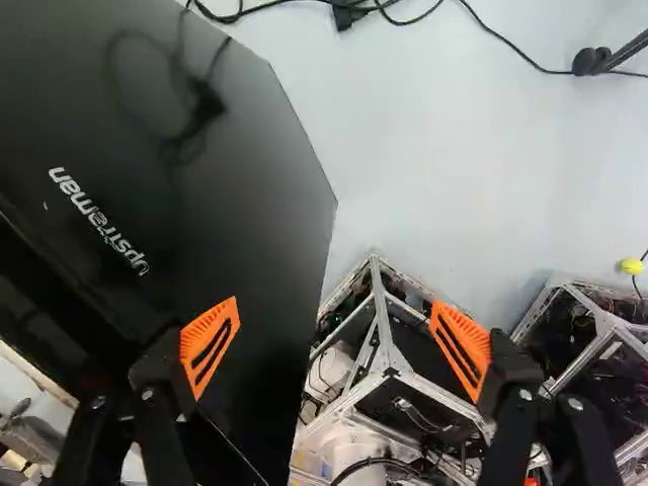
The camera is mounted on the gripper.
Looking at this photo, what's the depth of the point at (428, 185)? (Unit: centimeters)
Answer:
Approximately 84.8 centimeters.
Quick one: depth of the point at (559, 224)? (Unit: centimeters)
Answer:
Estimated at 89.2 centimeters.
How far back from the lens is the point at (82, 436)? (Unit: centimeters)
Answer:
Looks like 8.6 centimeters.
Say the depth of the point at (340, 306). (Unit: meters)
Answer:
1.020 meters, roughly.
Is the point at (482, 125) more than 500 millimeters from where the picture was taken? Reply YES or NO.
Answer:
YES
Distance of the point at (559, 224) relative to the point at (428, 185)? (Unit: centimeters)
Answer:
Just about 52.9 centimeters.
